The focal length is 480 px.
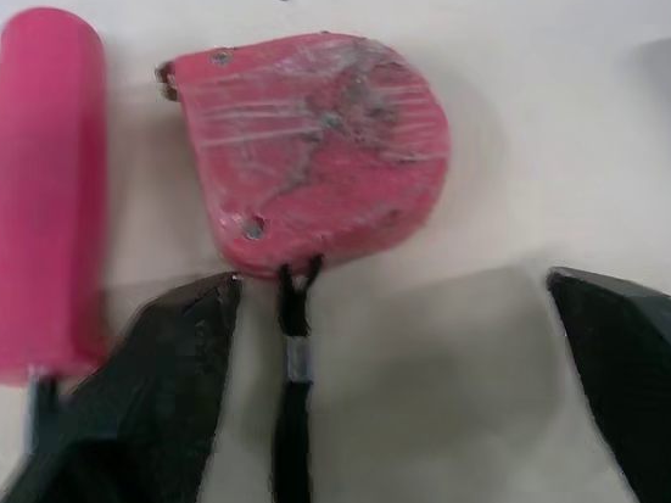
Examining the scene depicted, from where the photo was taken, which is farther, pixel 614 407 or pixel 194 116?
pixel 194 116

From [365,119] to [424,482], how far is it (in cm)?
7.6

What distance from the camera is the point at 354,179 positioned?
0.100 metres

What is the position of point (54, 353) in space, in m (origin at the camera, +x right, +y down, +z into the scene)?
(-0.050, 0.018, 0.087)

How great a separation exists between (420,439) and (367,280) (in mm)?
35

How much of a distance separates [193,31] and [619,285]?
12.9cm

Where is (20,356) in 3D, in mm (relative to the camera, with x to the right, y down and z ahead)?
(-56, 19, 87)

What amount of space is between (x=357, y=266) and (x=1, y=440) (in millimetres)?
79

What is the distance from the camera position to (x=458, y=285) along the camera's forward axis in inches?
4.24

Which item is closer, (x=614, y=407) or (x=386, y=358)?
(x=614, y=407)

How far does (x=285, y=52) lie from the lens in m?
0.115

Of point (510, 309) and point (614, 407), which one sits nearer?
point (614, 407)

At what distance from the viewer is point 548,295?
4.20 inches

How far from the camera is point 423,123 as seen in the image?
0.107 m

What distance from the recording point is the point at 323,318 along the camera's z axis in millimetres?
105

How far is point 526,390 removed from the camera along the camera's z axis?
3.84 inches

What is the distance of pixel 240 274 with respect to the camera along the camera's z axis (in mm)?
106
